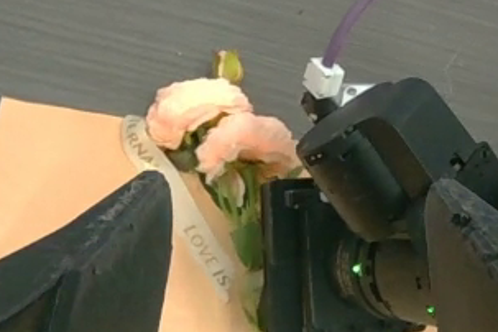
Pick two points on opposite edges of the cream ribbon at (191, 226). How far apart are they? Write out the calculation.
True size: about 14.9 cm
Endpoints: (124, 118), (229, 287)
Size in the image = sqrt((229 - 124)^2 + (287 - 118)^2) = 199 px
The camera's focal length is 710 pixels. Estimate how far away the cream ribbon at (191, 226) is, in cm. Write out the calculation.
Depth = focal length * true size / size in the image = 710 * 14.9 / 199 = 53.2 cm
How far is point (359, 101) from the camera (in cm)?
32.0
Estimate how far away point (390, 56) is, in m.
0.687
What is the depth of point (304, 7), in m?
0.682
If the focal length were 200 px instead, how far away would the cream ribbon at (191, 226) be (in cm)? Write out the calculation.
Depth = focal length * true size / size in the image = 200 * 14.9 / 199 = 15.0 cm
